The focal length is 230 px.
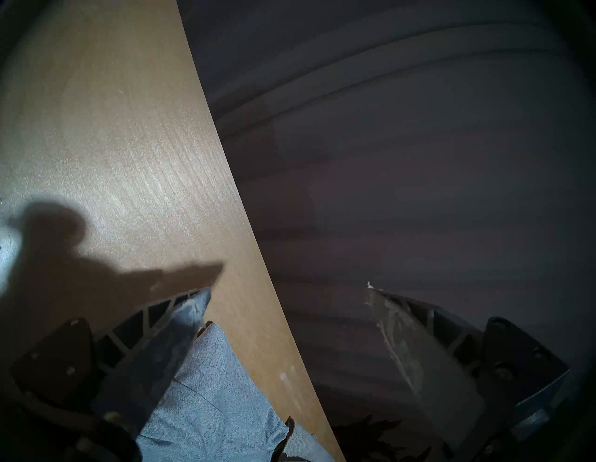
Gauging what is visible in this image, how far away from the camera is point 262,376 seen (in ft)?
0.877

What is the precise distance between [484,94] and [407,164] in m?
0.263

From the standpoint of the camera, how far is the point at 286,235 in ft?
3.095

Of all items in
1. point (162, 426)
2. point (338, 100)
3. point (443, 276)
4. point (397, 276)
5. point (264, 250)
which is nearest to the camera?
point (162, 426)

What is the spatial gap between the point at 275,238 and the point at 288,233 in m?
0.080

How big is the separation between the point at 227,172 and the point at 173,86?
0.095 metres

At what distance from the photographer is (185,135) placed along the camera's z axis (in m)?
0.199

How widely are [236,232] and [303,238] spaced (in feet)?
2.188

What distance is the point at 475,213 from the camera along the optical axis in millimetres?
570

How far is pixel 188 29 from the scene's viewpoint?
2.362 feet

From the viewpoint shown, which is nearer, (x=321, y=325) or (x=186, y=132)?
(x=186, y=132)

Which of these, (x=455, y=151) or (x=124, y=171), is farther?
(x=455, y=151)

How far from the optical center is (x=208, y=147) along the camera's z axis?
221 millimetres

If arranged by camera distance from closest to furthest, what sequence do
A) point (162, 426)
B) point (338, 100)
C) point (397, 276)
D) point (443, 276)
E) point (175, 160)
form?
point (162, 426)
point (175, 160)
point (338, 100)
point (443, 276)
point (397, 276)

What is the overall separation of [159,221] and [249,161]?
0.751 m

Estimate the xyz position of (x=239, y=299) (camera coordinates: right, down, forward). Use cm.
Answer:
(-6.0, 7.7, 24.4)

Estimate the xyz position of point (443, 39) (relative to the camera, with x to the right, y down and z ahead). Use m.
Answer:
(0.360, -0.457, 0.429)

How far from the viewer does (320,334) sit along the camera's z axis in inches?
43.22

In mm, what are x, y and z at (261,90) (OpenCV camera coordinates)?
(-107, -462, 720)

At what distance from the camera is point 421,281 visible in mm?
728

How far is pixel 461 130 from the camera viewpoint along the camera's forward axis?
510 millimetres

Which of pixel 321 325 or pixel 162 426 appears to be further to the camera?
pixel 321 325

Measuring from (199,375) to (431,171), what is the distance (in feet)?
2.224
